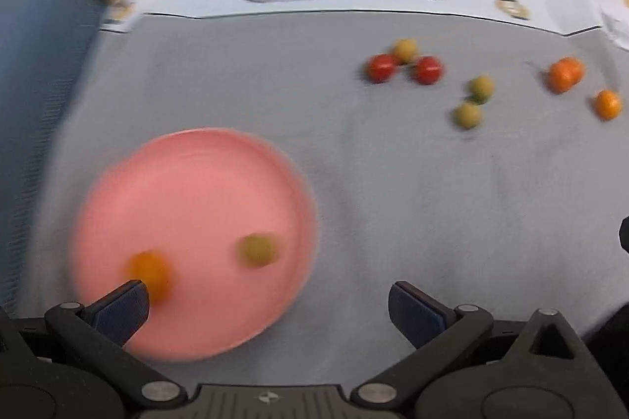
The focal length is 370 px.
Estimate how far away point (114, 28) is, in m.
0.462
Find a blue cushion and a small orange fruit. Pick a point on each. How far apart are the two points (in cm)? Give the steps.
Blue cushion: at (1, 73), depth ≈ 27.9 cm
Small orange fruit: at (147, 267), depth ≈ 26.2 cm
Difference in the image plane ≈ 24.6 cm
Depth difference = 27.9 − 26.2 = 1.7 cm
Total distance = √(difference in the image plane² + depth difference²) = √(24.6² + 1.7²) = 24.7 cm
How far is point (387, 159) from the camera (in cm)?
32.6
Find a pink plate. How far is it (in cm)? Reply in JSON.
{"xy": [194, 191], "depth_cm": 31.7}
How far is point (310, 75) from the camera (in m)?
0.387
